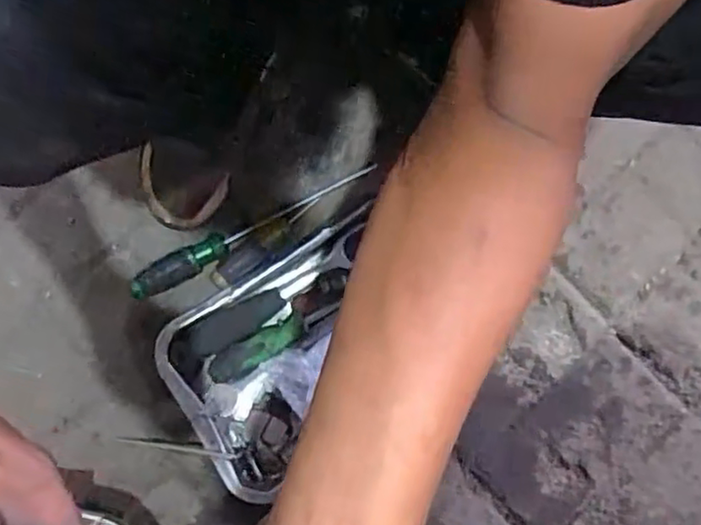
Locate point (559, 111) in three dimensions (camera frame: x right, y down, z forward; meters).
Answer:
(0.095, -0.068, 0.296)

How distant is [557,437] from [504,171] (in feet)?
1.512

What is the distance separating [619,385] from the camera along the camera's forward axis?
0.680m

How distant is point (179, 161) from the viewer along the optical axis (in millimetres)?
673

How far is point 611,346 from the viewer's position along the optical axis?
693 mm

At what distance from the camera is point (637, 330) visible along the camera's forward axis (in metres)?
0.697

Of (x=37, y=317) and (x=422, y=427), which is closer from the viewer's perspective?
(x=422, y=427)

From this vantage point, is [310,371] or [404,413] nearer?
[404,413]

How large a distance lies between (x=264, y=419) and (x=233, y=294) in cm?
13.2

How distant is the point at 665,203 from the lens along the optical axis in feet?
2.378

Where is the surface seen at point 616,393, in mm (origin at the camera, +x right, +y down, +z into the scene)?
(276, 136, 679)

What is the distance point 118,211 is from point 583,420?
545mm

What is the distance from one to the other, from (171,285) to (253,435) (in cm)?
17.9

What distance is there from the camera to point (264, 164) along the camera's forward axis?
0.716 meters

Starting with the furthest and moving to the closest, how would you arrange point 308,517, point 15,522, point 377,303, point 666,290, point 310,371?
point 666,290 > point 310,371 > point 377,303 > point 308,517 > point 15,522

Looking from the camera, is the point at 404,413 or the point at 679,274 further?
the point at 679,274

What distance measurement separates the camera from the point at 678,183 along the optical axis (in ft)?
2.378

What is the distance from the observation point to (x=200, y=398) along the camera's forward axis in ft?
2.167

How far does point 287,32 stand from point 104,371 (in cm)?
41.1

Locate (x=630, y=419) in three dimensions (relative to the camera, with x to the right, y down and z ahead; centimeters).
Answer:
(28.9, 16.2, 67.4)

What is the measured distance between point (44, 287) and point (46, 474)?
0.539 meters

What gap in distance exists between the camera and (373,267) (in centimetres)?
30.8

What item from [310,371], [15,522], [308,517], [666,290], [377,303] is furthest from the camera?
[666,290]
